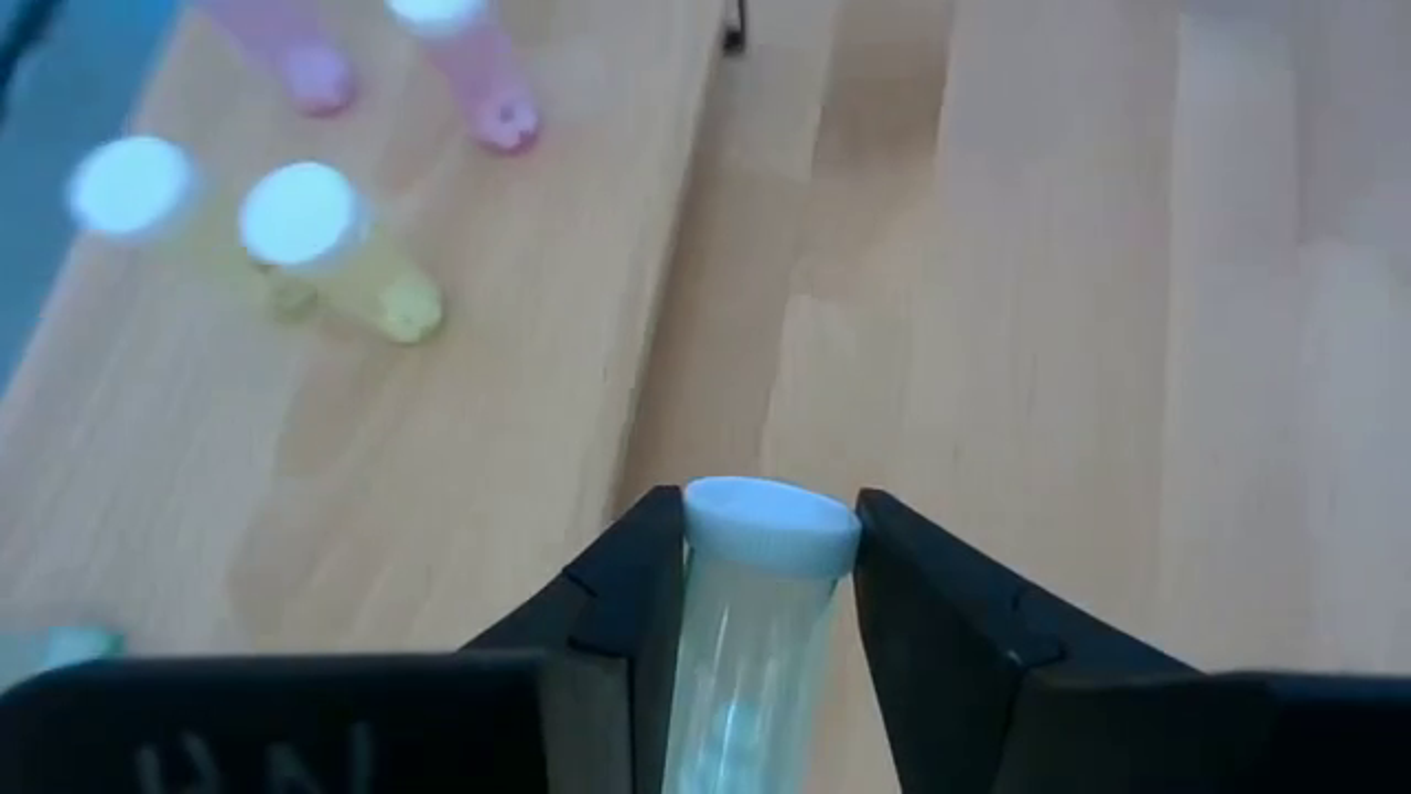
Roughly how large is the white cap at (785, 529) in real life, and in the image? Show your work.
Actual span ~ 2.3 cm
Opposite edges: (686, 505), (855, 547)
Span in pixels = sqrt((855 - 686)**2 + (547 - 505)**2) = 174 px
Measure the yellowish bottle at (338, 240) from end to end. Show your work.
Actual span ~ 6.0 cm
Opposite edges: (254, 188), (441, 305)
Span in pixels = sqrt((441 - 254)**2 + (305 - 188)**2) = 221 px
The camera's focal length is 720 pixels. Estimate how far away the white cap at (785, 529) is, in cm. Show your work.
Depth = focal length * actual span / span in pixels = 720 * 2.3 / 174 = 9.5 cm
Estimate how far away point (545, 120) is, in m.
0.241
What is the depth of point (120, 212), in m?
0.169
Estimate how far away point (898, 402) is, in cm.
26.0
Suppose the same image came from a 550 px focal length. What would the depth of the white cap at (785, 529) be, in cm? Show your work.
Depth = focal length * actual span / span in pixels = 550 * 2.3 / 174 = 7.3 cm
